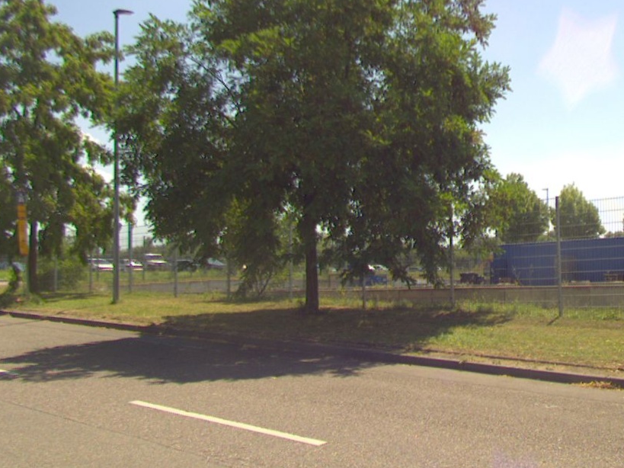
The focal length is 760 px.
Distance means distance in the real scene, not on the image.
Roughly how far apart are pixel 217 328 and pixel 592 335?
6857mm

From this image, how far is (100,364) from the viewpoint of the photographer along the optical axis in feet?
36.9

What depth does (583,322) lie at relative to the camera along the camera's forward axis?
11915 mm

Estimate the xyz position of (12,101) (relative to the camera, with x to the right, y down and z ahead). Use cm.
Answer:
(-815, -359, 2329)

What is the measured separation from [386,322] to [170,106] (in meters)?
5.61

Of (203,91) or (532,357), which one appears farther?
(203,91)

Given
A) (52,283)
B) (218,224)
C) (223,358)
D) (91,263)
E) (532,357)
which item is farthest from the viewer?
(52,283)

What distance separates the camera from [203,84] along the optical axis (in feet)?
43.7

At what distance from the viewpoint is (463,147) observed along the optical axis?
535 inches

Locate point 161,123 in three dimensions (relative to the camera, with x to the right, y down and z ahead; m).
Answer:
(-2.73, -2.02, 15.06)

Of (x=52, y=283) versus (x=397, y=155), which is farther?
(x=52, y=283)

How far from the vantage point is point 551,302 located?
1435 cm

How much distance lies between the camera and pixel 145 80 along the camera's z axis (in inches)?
539

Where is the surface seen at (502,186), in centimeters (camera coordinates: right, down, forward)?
(355, -87, 1384)

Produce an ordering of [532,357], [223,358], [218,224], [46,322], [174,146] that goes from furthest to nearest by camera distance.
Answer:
1. [46,322]
2. [218,224]
3. [174,146]
4. [223,358]
5. [532,357]

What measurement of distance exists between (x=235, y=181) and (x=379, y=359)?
3859mm

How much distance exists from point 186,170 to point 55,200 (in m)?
12.1

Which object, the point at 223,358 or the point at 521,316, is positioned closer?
the point at 223,358

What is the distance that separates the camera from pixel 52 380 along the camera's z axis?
10.0 metres

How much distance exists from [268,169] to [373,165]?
1.96 meters

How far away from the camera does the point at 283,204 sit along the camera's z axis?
14.0 m

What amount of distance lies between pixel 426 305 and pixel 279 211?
3799 millimetres

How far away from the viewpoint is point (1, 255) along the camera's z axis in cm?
2377
